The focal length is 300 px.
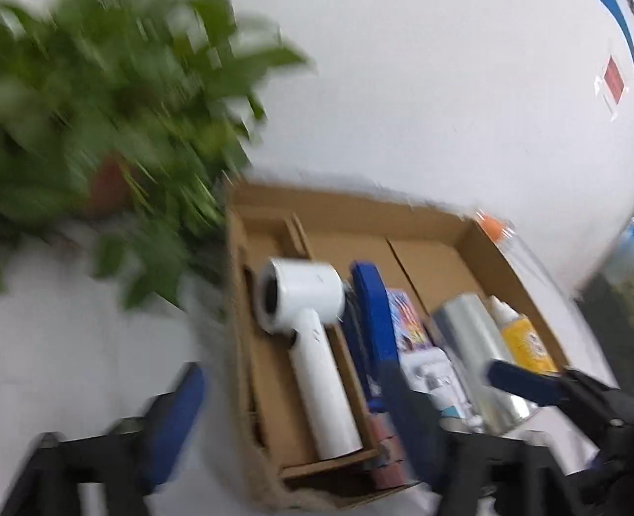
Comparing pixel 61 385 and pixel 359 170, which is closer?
pixel 61 385

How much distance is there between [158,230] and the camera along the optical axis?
0.769ft

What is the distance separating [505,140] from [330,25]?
55.5 cm

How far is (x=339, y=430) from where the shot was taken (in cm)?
16.9

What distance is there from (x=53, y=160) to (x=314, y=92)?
398mm

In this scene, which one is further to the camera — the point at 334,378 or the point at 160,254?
the point at 160,254

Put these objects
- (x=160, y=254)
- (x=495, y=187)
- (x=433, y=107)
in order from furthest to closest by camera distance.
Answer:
(x=495, y=187) > (x=433, y=107) > (x=160, y=254)

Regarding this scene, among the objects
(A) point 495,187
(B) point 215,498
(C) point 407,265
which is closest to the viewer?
(B) point 215,498

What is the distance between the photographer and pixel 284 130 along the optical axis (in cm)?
48.5

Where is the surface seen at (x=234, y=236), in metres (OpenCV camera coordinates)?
(-0.073, -0.020, 0.262)

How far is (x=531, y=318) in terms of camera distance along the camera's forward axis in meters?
0.377

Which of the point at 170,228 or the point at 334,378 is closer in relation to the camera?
the point at 334,378

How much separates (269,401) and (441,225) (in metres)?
0.433

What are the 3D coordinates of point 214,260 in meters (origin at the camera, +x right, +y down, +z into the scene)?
(-0.118, 0.002, 0.335)

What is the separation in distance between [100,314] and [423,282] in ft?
1.329

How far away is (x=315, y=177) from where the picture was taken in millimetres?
551

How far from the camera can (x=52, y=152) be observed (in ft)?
0.625

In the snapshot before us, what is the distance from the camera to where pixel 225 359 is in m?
0.255

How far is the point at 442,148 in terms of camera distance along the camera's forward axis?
2.025ft

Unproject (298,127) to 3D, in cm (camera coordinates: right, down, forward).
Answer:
(-2.8, -22.8, 48.9)

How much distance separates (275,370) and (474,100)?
673mm

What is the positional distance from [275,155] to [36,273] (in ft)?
1.378

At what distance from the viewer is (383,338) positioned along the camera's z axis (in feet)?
0.786
